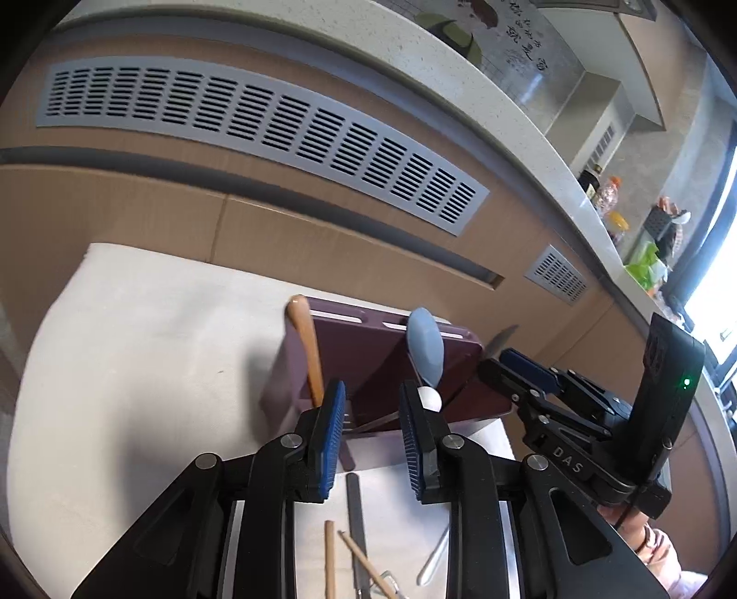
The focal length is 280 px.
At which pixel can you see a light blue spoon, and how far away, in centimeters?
[425, 352], 20.7 centimeters

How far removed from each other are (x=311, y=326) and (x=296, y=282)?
0.683 ft

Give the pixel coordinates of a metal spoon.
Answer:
(433, 559)

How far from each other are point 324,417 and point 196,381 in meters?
0.17

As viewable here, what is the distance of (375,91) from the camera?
214mm

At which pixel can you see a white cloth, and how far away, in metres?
(137, 332), 0.193 metres

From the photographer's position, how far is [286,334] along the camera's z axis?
0.15m

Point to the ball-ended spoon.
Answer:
(429,397)

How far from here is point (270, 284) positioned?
1.090ft

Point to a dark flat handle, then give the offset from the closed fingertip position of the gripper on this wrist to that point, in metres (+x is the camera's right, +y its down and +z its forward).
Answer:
(355, 512), offset (-0.011, 0.127, 0.057)

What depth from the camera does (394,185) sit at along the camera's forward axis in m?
0.30

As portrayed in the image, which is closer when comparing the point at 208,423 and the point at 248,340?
the point at 208,423

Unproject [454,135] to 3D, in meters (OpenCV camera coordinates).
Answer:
(0.095, -0.197, 0.264)

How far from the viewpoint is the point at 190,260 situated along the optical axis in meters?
0.29

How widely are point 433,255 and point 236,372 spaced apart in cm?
30.0

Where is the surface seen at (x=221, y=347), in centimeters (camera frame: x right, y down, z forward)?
(-13.7, 3.3, 23.6)

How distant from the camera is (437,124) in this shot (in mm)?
251

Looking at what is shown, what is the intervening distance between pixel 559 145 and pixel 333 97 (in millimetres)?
1004

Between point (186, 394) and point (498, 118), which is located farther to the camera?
point (498, 118)

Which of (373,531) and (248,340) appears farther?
(248,340)

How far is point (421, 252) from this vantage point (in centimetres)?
38.7

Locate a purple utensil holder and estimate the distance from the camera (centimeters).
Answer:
[368,363], 22.1 centimeters

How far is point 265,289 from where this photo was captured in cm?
32.1
